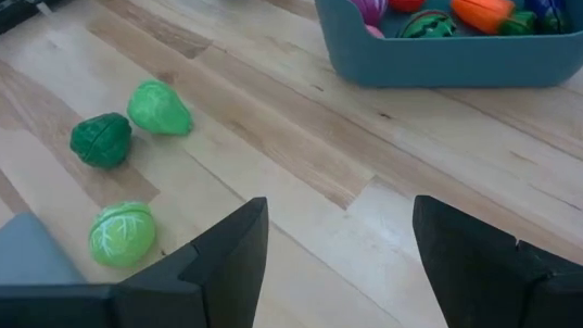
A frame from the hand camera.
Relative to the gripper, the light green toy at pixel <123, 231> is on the left.
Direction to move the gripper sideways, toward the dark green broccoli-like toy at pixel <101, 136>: left.
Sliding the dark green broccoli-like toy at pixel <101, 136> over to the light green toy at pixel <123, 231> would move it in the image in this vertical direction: down.
